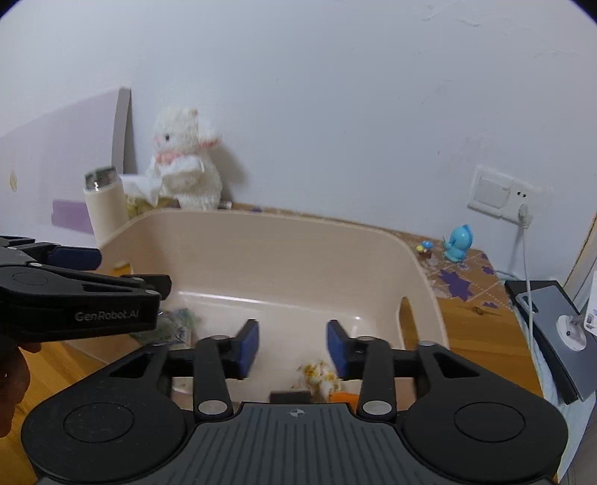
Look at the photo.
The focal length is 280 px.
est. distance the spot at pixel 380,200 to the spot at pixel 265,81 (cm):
32.9
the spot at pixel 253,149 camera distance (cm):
53.9
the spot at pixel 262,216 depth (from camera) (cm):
29.5
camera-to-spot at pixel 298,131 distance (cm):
49.9
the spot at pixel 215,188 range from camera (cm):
53.7
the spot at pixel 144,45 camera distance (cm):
42.8
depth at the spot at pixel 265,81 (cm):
45.3
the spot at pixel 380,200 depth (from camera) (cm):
53.4
